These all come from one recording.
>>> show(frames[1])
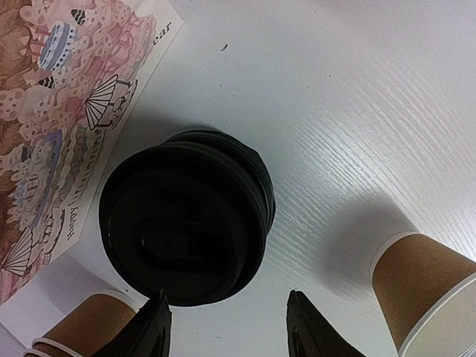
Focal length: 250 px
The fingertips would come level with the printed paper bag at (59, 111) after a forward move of 4 centimeters.
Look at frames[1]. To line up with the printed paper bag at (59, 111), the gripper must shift left.
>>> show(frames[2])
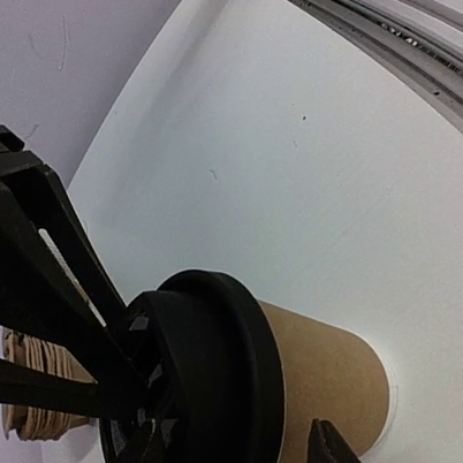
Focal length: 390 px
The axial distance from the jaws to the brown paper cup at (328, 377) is 3 centimeters.
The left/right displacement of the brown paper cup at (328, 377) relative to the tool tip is 3 centimeters right.
